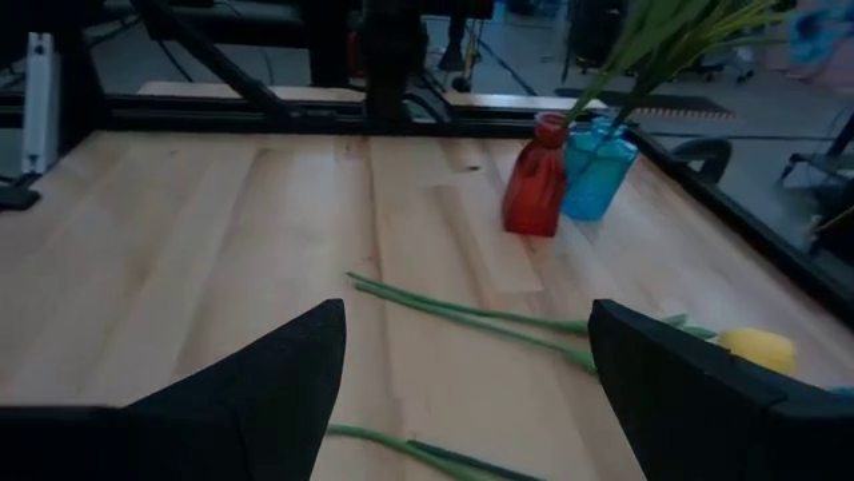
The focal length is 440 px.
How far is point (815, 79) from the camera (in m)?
4.193
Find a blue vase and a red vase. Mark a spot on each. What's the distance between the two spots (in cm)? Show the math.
Blue vase: at (601, 154), depth: about 41.4 cm
Red vase: at (535, 191), depth: about 40.7 cm
Difference across the image: about 7.4 cm
Depth difference = 41.4 - 40.7 = 0.7 cm
Distance = sqrt(difference across the image^2 + depth difference^2) = sqrt(7.4^2 + 0.7^2) = 7.4 cm
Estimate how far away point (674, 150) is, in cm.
56.2
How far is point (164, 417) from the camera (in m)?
0.045
